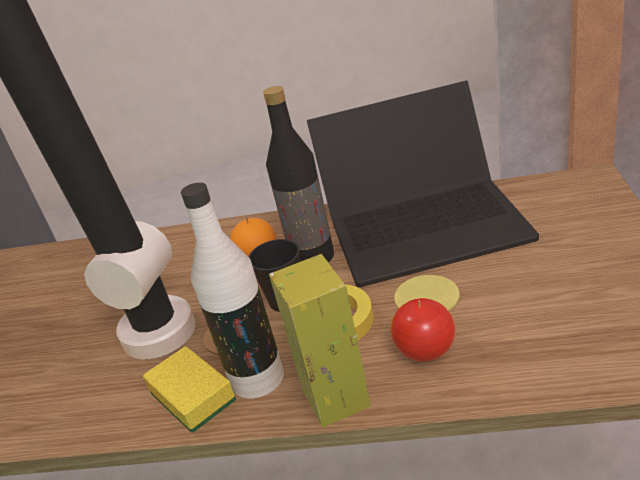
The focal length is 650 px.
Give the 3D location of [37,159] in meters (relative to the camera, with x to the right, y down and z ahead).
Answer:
(-1.311, -0.373, 3.029)

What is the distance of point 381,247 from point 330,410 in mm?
356

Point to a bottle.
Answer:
(231, 302)

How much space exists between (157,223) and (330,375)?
2222 millimetres

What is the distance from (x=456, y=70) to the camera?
329.1cm

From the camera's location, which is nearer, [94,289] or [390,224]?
[94,289]

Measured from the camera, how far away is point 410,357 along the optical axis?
84.2 cm

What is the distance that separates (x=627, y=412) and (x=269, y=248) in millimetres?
538

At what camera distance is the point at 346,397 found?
0.794 metres

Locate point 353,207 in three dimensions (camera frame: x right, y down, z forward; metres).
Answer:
(0.061, -0.059, 1.180)

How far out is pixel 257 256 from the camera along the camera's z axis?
1004 millimetres

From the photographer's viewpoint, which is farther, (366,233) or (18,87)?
(366,233)

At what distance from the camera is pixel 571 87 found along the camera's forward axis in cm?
186.5

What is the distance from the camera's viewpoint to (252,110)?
10.333ft

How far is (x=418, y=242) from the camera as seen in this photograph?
1070 mm

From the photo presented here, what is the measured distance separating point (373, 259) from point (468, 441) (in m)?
0.792

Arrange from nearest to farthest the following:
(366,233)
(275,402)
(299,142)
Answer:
(275,402) < (299,142) < (366,233)

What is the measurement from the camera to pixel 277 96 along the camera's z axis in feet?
3.097
